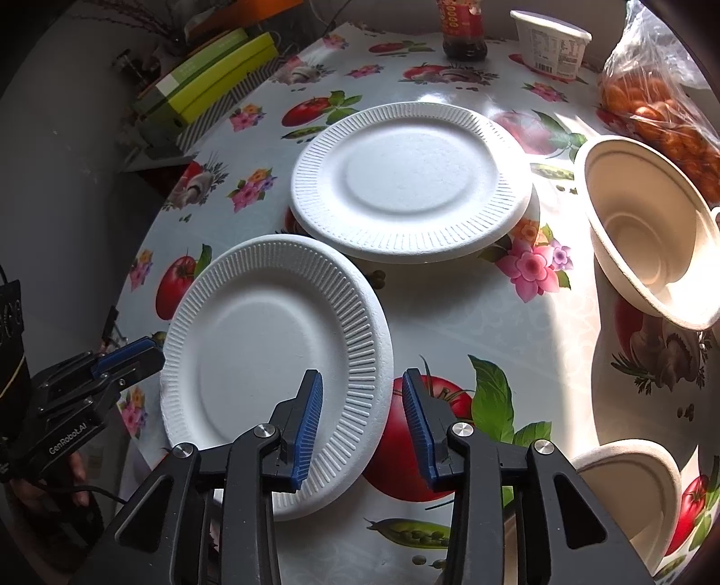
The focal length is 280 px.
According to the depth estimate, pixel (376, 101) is 0.244 metres from the camera.
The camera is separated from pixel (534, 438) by 0.108 metres.
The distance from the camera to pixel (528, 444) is 0.108 metres.
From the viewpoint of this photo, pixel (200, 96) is 0.331 metres away.
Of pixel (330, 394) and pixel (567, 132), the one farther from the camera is pixel (567, 132).
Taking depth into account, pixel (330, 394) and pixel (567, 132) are 0.298 metres apart.
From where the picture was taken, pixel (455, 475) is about 0.063 metres away.
